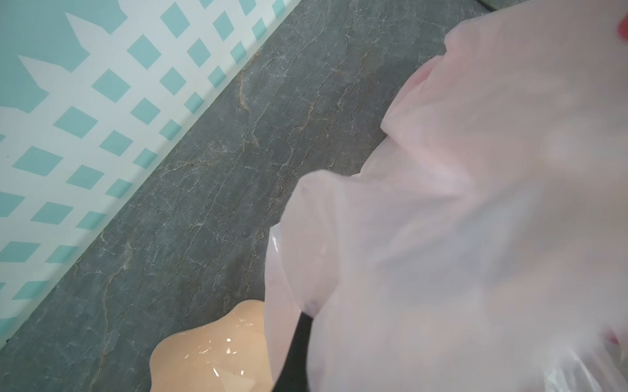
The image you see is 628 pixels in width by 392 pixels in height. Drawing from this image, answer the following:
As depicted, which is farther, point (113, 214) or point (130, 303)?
point (113, 214)

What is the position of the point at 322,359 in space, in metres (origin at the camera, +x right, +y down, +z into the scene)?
(0.001, 0.052, 0.071)

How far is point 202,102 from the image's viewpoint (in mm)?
399

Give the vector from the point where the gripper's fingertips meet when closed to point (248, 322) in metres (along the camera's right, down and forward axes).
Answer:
(-0.068, 0.073, 0.123)

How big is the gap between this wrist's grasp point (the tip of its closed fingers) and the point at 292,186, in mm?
224

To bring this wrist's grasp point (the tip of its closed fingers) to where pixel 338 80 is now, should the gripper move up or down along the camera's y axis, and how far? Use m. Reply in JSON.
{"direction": "up", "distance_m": 0.213}

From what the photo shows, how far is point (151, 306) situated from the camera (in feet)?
0.945

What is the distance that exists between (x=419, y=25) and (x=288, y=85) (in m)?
0.232

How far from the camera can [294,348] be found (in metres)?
0.067

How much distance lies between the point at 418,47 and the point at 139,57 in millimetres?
406

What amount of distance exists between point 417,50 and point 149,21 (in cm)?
38.1

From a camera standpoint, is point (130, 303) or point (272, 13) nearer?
point (130, 303)

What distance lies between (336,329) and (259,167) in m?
0.231

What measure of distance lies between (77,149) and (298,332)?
15.51 inches

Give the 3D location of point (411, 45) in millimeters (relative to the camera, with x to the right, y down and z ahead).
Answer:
(149, -214, 349)

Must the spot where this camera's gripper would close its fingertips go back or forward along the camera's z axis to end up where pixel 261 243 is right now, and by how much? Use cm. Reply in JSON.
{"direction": "forward", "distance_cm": 19.7}

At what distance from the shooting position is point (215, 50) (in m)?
0.374

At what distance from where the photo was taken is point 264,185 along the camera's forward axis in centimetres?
31.4

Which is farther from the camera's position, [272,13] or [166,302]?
[272,13]

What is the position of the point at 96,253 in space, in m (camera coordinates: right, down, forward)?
(-0.324, 0.087, 0.319)

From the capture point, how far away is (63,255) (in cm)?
34.2

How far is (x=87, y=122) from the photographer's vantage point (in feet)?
0.937

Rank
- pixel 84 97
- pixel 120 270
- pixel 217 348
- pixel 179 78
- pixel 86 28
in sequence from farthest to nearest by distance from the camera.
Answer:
pixel 179 78 > pixel 120 270 > pixel 84 97 > pixel 86 28 > pixel 217 348

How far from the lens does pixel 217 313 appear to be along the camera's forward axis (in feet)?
0.899

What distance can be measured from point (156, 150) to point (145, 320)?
0.248 meters

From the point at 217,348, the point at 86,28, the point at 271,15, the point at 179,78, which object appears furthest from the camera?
the point at 271,15

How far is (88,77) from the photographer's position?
266 mm
